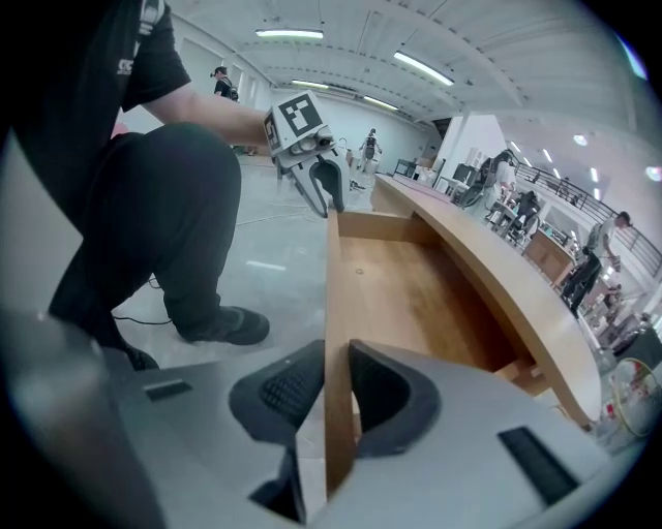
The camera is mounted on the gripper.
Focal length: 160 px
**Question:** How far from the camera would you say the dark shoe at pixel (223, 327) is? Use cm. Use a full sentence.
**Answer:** From the viewpoint of this photo, the dark shoe at pixel (223, 327) is 35.9 centimetres away.

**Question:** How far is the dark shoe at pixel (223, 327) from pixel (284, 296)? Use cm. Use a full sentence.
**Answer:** The distance of the dark shoe at pixel (223, 327) from pixel (284, 296) is about 26.7 centimetres.

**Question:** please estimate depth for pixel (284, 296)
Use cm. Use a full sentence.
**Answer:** The camera sees pixel (284, 296) at a depth of 60.0 centimetres.

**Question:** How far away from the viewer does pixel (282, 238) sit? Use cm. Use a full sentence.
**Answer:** Looking through the camera, pixel (282, 238) is about 88.9 centimetres away.

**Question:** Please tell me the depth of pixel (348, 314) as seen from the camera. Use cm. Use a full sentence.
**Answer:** The camera depth at pixel (348, 314) is 19.6 centimetres.

